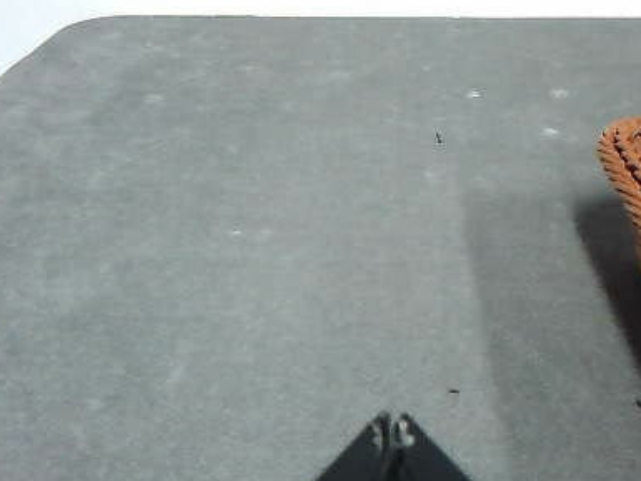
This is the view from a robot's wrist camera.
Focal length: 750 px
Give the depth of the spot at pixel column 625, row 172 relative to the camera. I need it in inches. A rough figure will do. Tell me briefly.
Around 13 inches.
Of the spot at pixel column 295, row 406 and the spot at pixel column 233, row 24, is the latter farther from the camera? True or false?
True
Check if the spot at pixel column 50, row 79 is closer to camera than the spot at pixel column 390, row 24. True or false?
True
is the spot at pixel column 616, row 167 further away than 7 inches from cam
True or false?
True
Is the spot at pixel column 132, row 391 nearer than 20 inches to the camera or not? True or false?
True
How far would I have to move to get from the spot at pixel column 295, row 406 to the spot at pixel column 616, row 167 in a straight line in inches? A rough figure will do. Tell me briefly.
About 7 inches, straight-line.
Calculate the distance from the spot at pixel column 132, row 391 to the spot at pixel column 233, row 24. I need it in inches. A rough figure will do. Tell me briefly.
Close to 20 inches.
